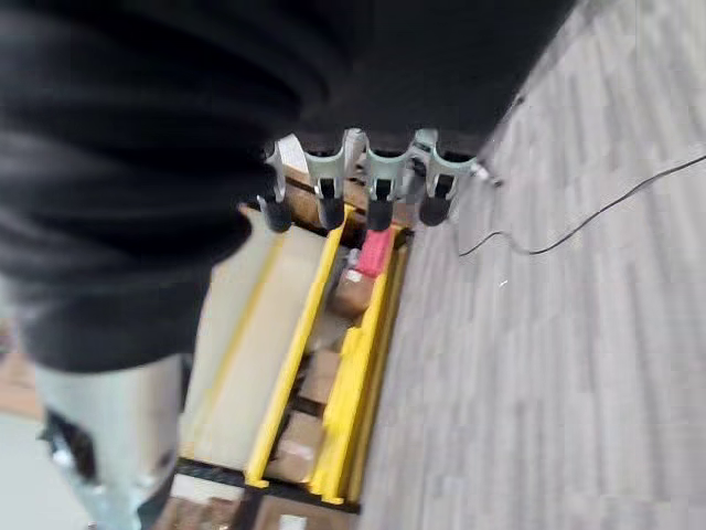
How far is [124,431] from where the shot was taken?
0.131 metres

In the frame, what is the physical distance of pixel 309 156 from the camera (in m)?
0.136

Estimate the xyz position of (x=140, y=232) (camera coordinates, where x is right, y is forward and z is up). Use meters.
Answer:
(-0.049, 0.088, 0.013)

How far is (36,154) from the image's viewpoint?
7.3 cm

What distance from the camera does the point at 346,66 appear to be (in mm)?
65

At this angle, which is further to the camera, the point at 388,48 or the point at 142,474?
the point at 142,474

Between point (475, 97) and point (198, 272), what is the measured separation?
84 mm

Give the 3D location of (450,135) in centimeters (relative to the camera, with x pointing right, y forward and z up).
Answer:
(3.2, 9.6, 4.1)

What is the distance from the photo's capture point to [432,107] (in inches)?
3.16

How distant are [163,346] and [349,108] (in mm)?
91

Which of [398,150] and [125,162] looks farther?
[398,150]

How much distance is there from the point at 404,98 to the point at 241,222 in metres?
0.052

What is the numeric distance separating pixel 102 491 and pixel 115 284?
0.119 m

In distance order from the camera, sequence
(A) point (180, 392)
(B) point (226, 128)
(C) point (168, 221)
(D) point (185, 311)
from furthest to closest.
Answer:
(A) point (180, 392), (D) point (185, 311), (C) point (168, 221), (B) point (226, 128)

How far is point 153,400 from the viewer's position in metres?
0.129

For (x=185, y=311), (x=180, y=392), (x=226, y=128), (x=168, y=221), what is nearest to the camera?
(x=226, y=128)

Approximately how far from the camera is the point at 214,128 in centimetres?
6.1

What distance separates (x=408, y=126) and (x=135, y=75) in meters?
0.061

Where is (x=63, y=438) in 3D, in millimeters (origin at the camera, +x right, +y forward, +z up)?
(-99, 127, -56)

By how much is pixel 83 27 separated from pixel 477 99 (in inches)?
2.88

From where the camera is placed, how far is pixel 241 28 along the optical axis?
0.167ft

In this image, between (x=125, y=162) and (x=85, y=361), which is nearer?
(x=125, y=162)

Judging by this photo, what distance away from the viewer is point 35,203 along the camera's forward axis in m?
0.074
